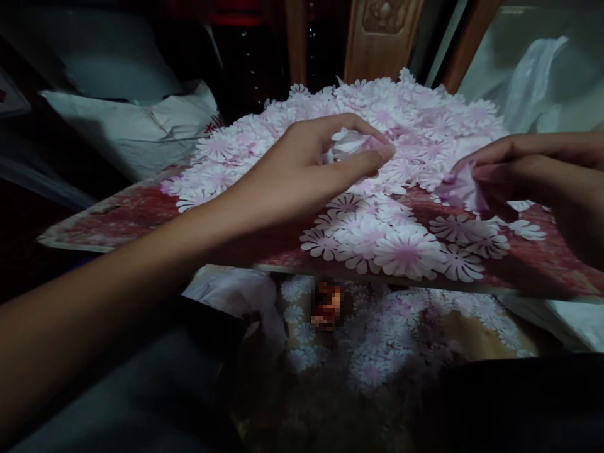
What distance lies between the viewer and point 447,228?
219 millimetres

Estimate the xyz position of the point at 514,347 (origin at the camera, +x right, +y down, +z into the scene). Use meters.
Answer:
(0.577, 0.440, 0.456)

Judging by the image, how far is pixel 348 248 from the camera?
0.677 feet

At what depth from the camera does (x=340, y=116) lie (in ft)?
0.427

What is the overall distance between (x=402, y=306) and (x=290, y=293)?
340 mm

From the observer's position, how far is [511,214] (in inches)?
4.75

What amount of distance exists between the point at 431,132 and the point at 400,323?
62.7 centimetres

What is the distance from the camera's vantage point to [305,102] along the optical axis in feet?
1.343

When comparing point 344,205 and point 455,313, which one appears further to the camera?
point 455,313

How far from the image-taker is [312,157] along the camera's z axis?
11.7 cm

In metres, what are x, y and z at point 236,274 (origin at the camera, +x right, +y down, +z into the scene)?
(-0.203, 0.204, 0.670)

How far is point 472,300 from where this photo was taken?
544 millimetres

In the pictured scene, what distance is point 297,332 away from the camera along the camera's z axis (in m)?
0.551

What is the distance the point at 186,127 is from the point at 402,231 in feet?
1.764

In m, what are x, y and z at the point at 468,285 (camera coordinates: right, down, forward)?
(0.163, 0.077, 0.171)

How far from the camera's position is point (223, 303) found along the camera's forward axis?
61.7 centimetres

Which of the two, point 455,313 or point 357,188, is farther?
point 455,313

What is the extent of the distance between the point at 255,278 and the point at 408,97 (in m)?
0.701

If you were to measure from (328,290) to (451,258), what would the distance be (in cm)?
48.5

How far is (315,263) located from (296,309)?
18.98 inches
